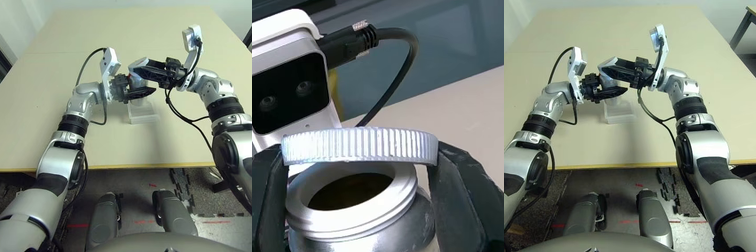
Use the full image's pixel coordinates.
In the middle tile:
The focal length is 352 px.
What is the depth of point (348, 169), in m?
0.149
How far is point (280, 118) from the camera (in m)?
0.178
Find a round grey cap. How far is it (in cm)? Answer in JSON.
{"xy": [359, 145], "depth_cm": 11.5}
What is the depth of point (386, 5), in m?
1.062
